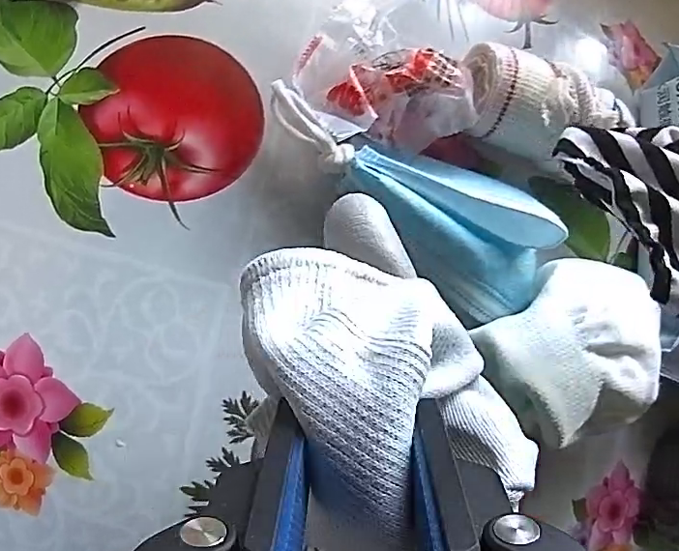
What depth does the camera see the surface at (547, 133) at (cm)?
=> 22.0 centimeters from the camera.
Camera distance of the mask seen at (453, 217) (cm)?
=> 20.9 centimeters, roughly.
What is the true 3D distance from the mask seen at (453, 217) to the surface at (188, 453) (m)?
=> I'd say 0.123 meters.
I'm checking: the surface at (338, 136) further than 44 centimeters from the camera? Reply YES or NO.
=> NO.
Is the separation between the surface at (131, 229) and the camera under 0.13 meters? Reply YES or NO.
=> NO.
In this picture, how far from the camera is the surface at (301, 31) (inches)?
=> About 9.1 inches from the camera.
